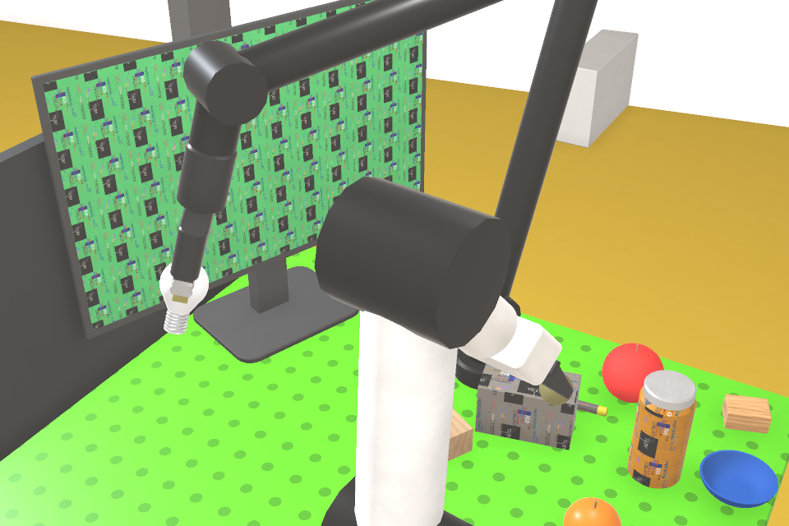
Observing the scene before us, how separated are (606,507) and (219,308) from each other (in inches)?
27.17

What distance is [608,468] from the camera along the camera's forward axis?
4.066 ft

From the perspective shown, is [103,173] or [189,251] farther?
[103,173]

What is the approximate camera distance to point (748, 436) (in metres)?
1.291

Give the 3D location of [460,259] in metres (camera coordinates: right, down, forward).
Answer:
(0.048, -0.003, 0.708)

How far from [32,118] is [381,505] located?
358.8cm

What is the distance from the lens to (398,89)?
58.46 inches

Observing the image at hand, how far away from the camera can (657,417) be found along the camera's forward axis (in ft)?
3.762

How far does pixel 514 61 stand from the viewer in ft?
13.823

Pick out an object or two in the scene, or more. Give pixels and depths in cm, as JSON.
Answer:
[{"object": "box", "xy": [523, 410], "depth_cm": 125.4}, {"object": "jar", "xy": [662, 429], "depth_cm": 115.3}]

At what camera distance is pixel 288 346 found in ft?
4.743

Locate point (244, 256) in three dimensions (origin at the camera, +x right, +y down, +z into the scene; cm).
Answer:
(-21.9, -1.0, 142.4)

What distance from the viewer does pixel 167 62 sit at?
3.968 feet

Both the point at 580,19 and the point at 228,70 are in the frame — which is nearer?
the point at 228,70

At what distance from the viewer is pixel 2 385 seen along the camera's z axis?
3.993 ft

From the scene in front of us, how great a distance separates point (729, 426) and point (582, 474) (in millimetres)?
226

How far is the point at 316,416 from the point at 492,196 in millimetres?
2232

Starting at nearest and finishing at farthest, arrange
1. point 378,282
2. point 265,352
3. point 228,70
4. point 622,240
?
1. point 378,282
2. point 228,70
3. point 265,352
4. point 622,240
